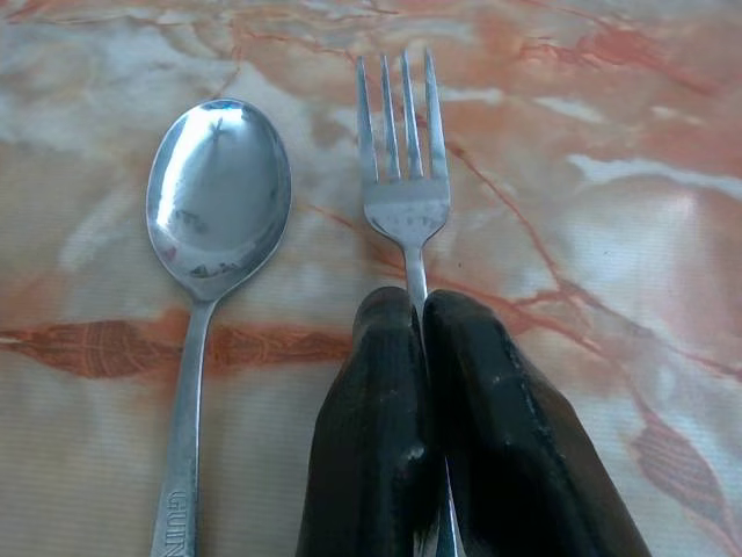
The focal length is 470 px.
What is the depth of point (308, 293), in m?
0.122
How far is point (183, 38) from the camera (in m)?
0.197
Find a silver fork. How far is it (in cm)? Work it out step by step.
Location: (406, 209)
Opposite edges: (363, 189), (447, 182)
Span in pixels = √((447 - 363)² + (189 - 182)²) = 84 px
Actual span ≈ 2.2 cm
Distance = focal length · actual span / span in pixels = 470 · 2.2 / 84 = 12.3 cm
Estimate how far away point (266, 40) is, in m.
0.197
